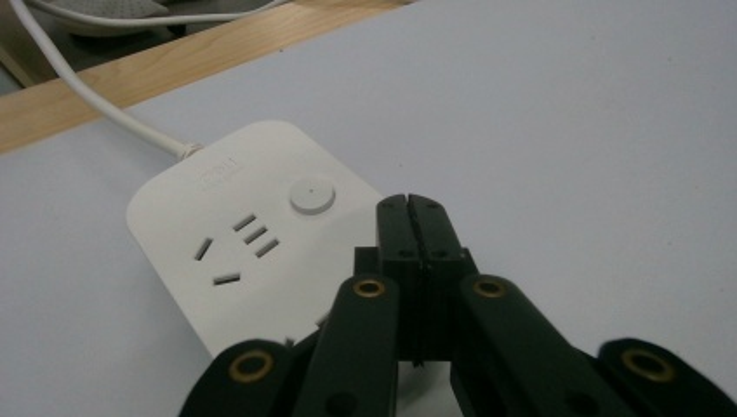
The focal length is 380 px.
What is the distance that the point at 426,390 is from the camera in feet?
0.33

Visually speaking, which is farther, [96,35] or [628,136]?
[96,35]

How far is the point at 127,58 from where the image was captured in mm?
268

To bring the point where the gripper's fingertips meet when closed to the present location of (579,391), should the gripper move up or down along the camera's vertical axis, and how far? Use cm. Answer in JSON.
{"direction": "down", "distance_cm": 1.6}

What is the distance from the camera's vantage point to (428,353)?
0.08m

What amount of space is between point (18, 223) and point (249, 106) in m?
0.11

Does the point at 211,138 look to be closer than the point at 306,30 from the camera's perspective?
Yes

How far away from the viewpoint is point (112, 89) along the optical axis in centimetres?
24.7

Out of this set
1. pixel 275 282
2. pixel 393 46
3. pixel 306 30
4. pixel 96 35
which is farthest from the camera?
pixel 96 35

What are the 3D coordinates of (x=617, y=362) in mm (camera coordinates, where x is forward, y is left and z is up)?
(57, -38, -23)

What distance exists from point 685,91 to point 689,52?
0.131 ft

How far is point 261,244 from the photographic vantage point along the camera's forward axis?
113 millimetres

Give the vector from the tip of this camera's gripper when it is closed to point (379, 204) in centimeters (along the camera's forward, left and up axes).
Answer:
(0.2, 0.6, 0.9)

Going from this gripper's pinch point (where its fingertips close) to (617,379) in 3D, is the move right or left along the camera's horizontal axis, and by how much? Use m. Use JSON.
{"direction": "right", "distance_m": 0.027}

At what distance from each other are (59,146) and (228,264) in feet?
0.47

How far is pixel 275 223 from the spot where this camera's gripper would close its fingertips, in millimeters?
39

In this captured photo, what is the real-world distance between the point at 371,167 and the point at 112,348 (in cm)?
12.0

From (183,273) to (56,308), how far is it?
70 millimetres

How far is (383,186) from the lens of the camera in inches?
6.57

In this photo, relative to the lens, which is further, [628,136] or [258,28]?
[258,28]

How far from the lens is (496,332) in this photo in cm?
6.0

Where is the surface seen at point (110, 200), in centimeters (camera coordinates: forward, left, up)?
(16.5, 11.4, 0.4)

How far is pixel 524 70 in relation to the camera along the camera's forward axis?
21.4 cm

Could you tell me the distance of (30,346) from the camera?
129mm

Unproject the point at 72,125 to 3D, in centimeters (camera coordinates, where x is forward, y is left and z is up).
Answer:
(22.6, 17.9, 5.0)

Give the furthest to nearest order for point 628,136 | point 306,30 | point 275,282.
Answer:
point 306,30 → point 628,136 → point 275,282

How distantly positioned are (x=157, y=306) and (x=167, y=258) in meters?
0.04
